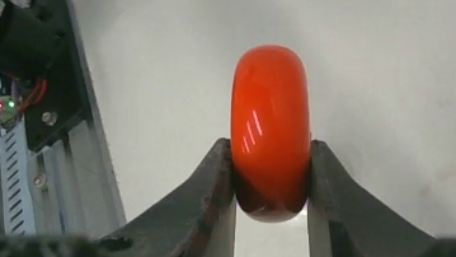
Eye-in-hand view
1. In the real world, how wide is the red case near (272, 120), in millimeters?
About 20 mm, judging by the image.
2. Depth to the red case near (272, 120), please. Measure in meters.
Its depth is about 0.122 m.
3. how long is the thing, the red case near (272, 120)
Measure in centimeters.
Estimated 4.7 cm.
